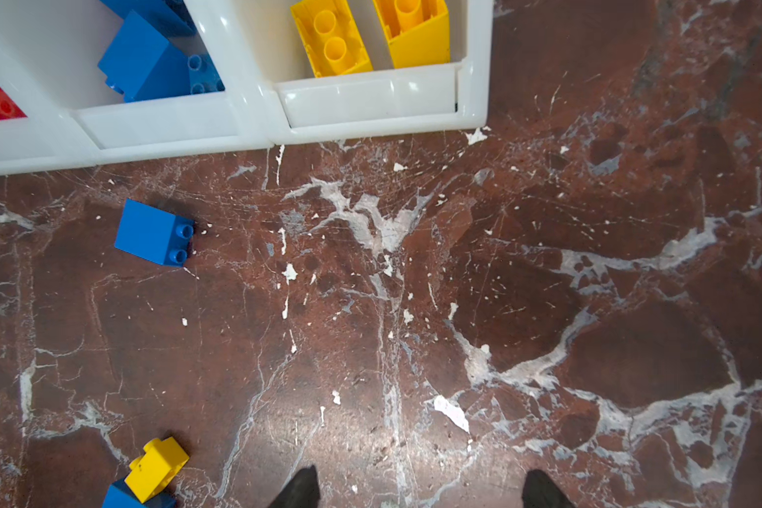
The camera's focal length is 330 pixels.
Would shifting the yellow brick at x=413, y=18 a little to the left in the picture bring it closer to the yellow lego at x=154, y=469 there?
yes
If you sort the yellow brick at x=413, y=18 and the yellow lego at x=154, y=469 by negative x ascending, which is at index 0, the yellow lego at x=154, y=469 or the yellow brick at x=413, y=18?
the yellow brick
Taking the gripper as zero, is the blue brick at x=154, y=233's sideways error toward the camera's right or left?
left
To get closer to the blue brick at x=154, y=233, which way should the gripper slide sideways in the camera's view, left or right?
left
